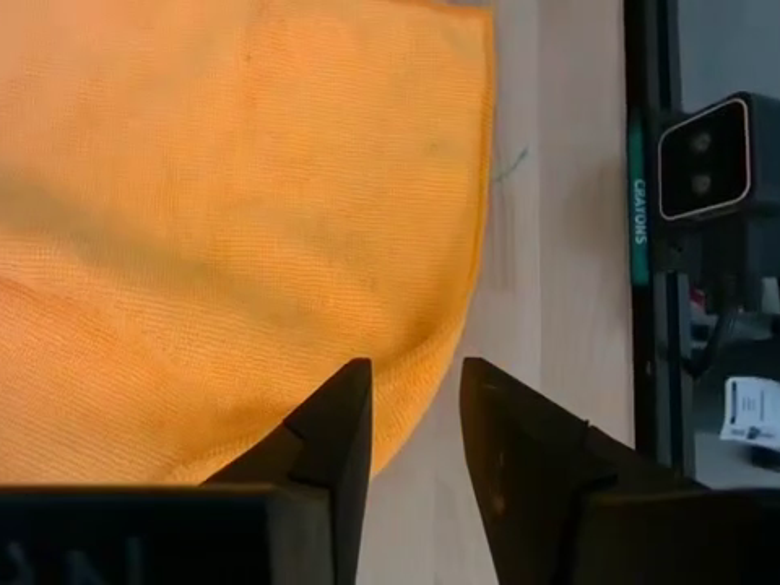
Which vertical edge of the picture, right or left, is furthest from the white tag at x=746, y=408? Left.
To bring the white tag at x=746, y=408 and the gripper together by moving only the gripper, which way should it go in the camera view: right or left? Right.
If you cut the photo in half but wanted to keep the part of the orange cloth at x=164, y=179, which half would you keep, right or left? Left.
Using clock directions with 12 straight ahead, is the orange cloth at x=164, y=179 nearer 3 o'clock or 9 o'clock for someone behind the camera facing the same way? 9 o'clock.
